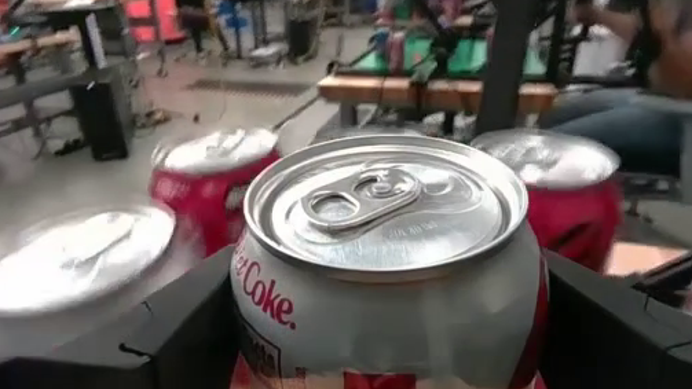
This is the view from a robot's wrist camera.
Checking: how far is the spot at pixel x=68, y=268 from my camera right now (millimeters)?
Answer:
Around 117mm
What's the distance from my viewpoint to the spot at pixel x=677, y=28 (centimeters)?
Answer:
Around 126.9cm
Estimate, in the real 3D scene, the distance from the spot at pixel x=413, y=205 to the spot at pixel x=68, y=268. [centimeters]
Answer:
Around 9.4cm
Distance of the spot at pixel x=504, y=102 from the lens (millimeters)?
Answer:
Around 474mm
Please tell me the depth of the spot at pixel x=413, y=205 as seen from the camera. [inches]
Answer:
Around 3.3in
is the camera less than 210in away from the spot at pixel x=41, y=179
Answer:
Yep
